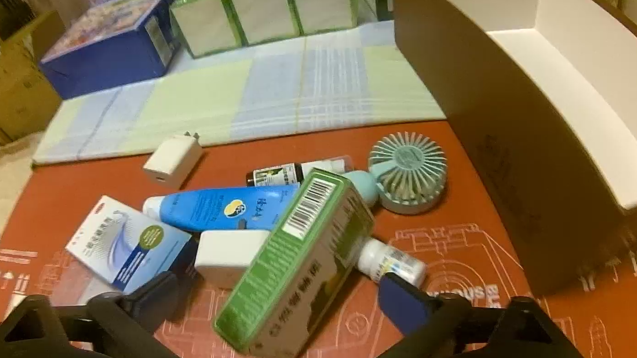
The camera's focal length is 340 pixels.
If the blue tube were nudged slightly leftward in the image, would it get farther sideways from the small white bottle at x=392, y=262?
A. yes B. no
A.
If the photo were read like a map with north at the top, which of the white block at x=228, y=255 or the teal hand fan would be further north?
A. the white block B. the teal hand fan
B.
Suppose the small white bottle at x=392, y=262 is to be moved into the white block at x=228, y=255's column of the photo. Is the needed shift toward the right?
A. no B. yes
A.
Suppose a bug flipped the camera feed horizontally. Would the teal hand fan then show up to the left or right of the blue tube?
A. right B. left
B.
